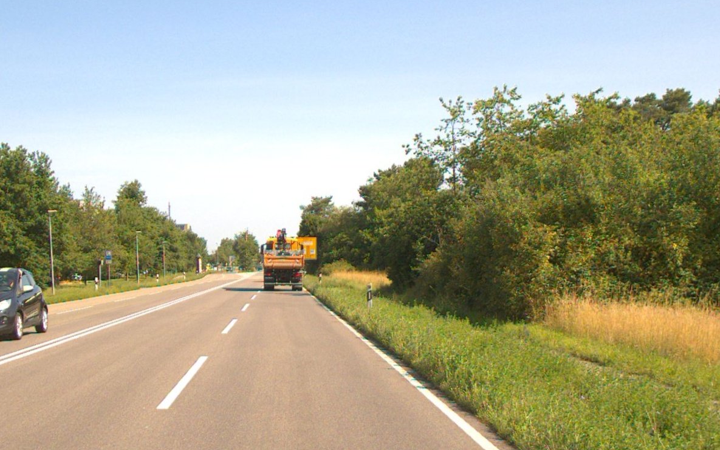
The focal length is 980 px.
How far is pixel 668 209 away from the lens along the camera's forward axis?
85.7ft

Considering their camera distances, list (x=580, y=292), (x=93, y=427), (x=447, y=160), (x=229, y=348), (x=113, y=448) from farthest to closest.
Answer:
(x=447, y=160)
(x=580, y=292)
(x=229, y=348)
(x=93, y=427)
(x=113, y=448)

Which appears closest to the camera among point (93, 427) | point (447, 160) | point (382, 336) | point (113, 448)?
point (113, 448)

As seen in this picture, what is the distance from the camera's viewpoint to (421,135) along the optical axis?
55.1 meters

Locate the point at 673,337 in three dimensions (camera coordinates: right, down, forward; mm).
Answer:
(5190, 1782, 16553)

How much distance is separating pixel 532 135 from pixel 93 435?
43.5 meters

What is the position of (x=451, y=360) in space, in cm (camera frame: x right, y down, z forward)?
(118, 168, 1279)

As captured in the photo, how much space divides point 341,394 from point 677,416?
4.37 m

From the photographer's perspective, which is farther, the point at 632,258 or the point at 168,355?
the point at 632,258

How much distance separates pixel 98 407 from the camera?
10451mm

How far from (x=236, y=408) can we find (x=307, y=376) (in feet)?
10.6

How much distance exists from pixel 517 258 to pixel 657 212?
3.69 m

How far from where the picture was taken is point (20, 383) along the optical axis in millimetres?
12392

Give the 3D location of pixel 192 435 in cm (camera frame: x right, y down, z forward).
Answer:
(-152, 183, 880)

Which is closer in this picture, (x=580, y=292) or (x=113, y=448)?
(x=113, y=448)

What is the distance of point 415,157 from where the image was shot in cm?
5458

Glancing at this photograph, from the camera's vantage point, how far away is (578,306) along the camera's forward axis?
876 inches

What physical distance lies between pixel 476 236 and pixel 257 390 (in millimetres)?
22165

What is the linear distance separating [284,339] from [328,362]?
16.4 ft

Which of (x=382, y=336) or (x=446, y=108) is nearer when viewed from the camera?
(x=382, y=336)

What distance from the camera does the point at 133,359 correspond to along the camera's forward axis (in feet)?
52.1

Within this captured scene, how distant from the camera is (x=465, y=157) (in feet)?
169

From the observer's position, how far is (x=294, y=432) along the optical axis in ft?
29.9
